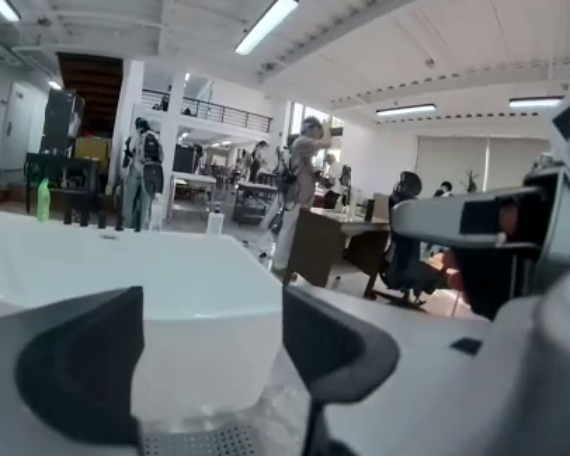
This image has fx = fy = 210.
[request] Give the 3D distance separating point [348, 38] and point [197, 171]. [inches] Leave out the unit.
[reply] 122.3
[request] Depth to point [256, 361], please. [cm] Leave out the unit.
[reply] 72.1
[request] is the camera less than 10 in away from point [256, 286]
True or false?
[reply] False.
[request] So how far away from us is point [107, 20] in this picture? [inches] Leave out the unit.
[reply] 47.2
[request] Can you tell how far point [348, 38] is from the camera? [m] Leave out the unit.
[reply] 1.962
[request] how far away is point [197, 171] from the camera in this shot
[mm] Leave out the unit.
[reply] 3437
